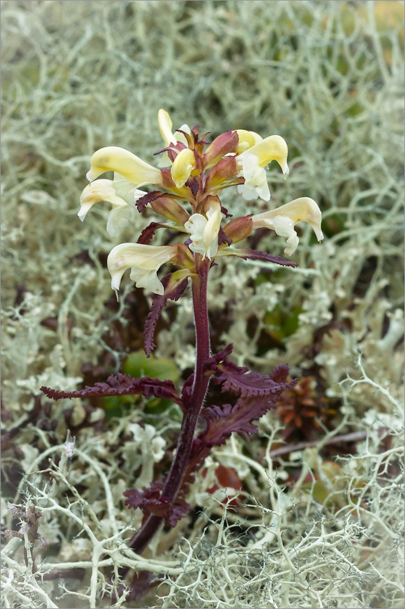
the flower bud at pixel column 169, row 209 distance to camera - 17.7 cm
